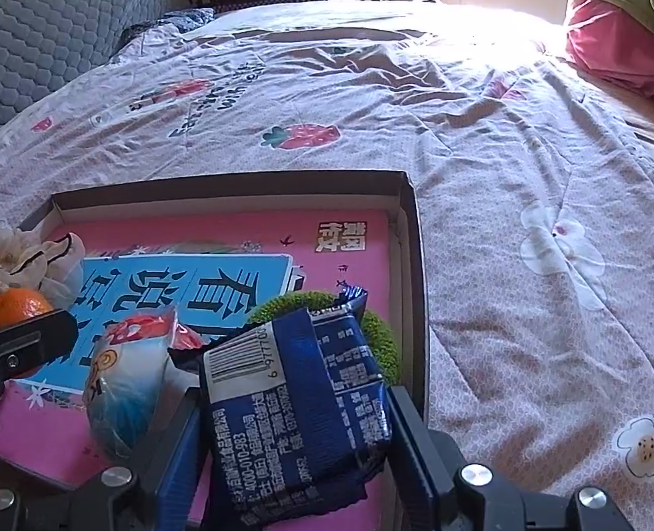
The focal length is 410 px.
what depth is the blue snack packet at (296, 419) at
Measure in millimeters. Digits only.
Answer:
97
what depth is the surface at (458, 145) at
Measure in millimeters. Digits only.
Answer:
361
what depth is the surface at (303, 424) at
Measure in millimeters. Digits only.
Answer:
96
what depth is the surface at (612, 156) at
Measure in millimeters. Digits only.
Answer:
317
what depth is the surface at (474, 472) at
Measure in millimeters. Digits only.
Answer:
75
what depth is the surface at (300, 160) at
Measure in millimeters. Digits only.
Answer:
353
